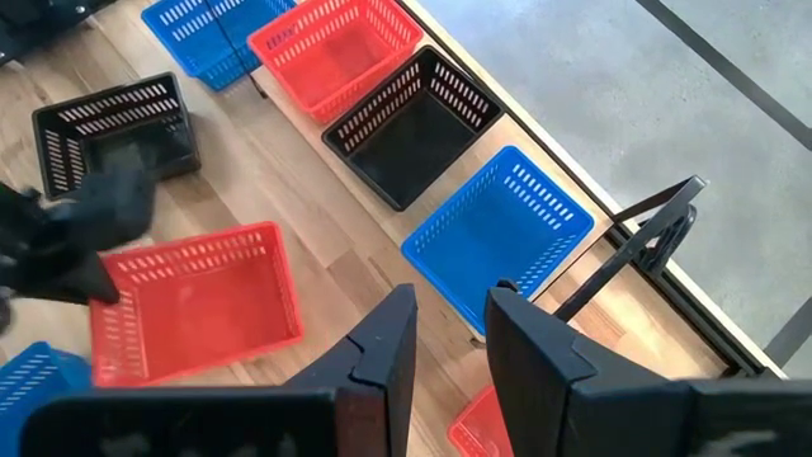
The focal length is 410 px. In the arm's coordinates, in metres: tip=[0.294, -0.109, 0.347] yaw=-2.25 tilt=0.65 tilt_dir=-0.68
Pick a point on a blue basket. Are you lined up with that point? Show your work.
Blue basket: pixel (509, 227)
Spot straight below the gripper: (423, 341)
Error right in the image ≈ 0.093 m
Error up in the image ≈ 0.119 m
Image right, in the arm's axes = (cos(yaw), sin(yaw)) = (cos(-2.25), sin(-2.25)) = (-0.628, -0.778)
Image up, in the arm's axes = (-sin(yaw), cos(yaw)) = (0.778, -0.628)
Move = error right * image right + error up * image up = 0.093 * (-0.628, -0.778) + 0.119 * (0.778, -0.628) = (0.034, -0.147) m
New position = tip + move = (0.294, -0.109) + (0.034, -0.147) = (0.328, -0.256) m
Distance to move = sqrt(0.034^2 + (-0.147)^2) = 0.151 m
Lined up (within 0.02 m)? 0.151 >= 0.02, so no
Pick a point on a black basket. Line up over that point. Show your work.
Black basket: pixel (415, 122)
Spot straight below the gripper: (423, 341)
Error right in the image ≈ -0.010 m
Error up in the image ≈ 0.240 m
Image right, in the arm's axes = (cos(yaw), sin(yaw)) = (cos(-2.25), sin(-2.25)) = (-0.628, -0.778)
Image up, in the arm's axes = (-sin(yaw), cos(yaw)) = (0.778, -0.628)
Move = error right * image right + error up * image up = -0.010 * (-0.628, -0.778) + 0.240 * (0.778, -0.628) = (0.193, -0.143) m
New position = tip + move = (0.294, -0.109) + (0.193, -0.143) = (0.487, -0.252) m
Distance to move = sqrt(0.193^2 + (-0.143)^2) = 0.240 m
Already lined up (within 0.02 m)? 0.240 >= 0.02, so no
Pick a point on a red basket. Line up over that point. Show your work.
Red basket: pixel (204, 312)
Spot straight below the gripper: (423, 341)
Error right in the image ≈ -0.237 m
Error up in the image ≈ 0.027 m
Image right, in the arm's axes = (cos(yaw), sin(yaw)) = (cos(-2.25), sin(-2.25)) = (-0.628, -0.778)
Image up, in the arm's axes = (-sin(yaw), cos(yaw)) = (0.778, -0.628)
Move = error right * image right + error up * image up = -0.237 * (-0.628, -0.778) + 0.027 * (0.778, -0.628) = (0.170, 0.167) m
New position = tip + move = (0.294, -0.109) + (0.170, 0.167) = (0.464, 0.058) m
Distance to move = sqrt(0.170^2 + 0.167^2) = 0.238 m
Already lined up (within 0.02 m)? 0.238 >= 0.02, so no
